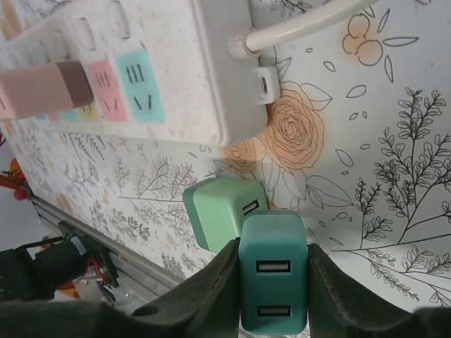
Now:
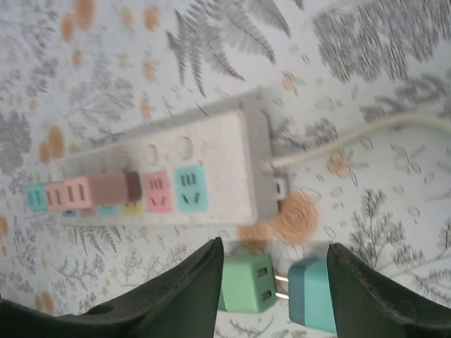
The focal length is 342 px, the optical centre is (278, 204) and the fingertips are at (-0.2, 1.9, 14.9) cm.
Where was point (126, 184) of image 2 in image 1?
[64, 82]
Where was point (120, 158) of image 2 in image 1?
[57, 40]
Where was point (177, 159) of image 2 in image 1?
[115, 41]
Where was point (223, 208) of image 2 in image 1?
[183, 119]
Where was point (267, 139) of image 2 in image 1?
out of view
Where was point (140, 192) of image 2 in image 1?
[91, 92]
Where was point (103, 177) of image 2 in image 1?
[27, 74]
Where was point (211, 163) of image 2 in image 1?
[155, 46]
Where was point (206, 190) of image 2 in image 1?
[157, 90]
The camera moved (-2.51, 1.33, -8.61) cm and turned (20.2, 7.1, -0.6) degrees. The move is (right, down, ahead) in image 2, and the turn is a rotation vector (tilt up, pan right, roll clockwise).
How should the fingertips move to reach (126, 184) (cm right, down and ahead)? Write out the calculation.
Match in image 1: (64, 82)
Lens distortion: small
Without the rotation = (64, 82) rotated by (-20.2, -7.1, 0.6) degrees = (17, 200)
Shift in x = 17 - 126 = -109 px
Pixels from centre = 17 - 278 = -261 px
Depth = (focal length × move right - pixels from centre × move ahead) / shift = (342 × (-2.51) - (-261) × (-8.61)) / (-109) = (-858.42 - 2247.21) / (-109) = -3105.63 / (-109) = 28.5 cm
Right of the camera = (x - centre x) × depth / focal length = (126 - 278) × 28.5 / 342 = -12.7 cm
Down from the camera = (y - centre y) × depth / focal length = (184 - 204) × 28.5 / 342 = -1.7 cm
From the fingertips = (right, down, depth) - fingertips = (-12.7, -1.7, 28.5) - (-0.2, 1.9, 14.9) = (-12.5, -3.6, 13.6) cm
If I closed now, would that point be between the fingertips? no
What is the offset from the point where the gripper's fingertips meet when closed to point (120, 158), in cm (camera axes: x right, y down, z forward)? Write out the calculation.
Match in image 1: (57, 40)
Lens distortion: small
Without the rotation = (57, 40) rotated by (-20.2, -7.1, 0.6) degrees = (20, 161)
Shift in x = 20 - 120 = -100 px
Pixels from centre = 20 - 278 = -258 px
Depth = (focal length × move right - pixels from centre × move ahead) / shift = (342 × (-2.51) - (-258) × (-8.61)) / (-100) = (-858.42 - 2221.38) / (-100) = -3079.8 / (-100) = 30.8 cm
Right of the camera ≈ -14.4 cm
Down from the camera ≈ -4.2 cm
From the fingertips = (right, down, depth) - fingertips = (-14.4, -4.2, 30.8) - (-0.2, 1.9, 14.9) = (-14.2, -6.1, 15.9) cm
If I closed now, would that point be between the fingertips? no
